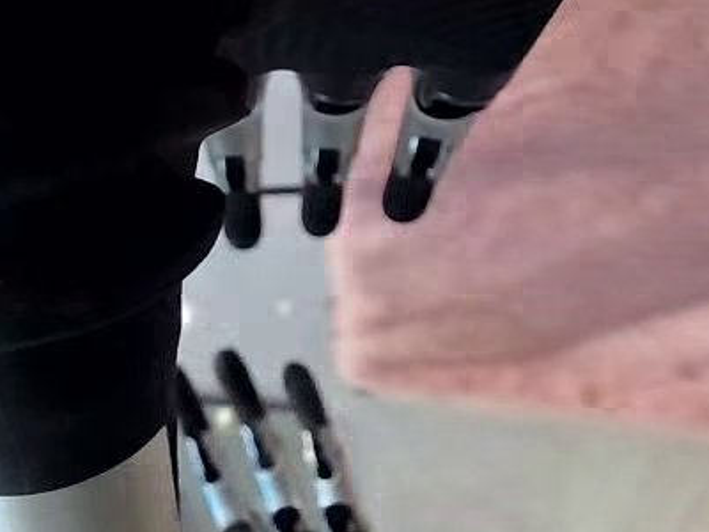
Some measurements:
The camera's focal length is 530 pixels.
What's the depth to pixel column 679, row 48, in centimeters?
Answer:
14.3 centimeters, roughly.
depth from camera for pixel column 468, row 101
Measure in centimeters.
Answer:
Around 10.4 centimeters.
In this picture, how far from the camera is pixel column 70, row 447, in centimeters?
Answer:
It's 6.2 centimeters away.
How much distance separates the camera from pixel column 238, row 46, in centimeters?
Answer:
Roughly 6.8 centimeters.
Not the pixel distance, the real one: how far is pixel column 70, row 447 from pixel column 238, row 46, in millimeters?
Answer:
55 millimeters or so.
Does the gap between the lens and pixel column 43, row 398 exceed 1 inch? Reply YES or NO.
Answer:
YES
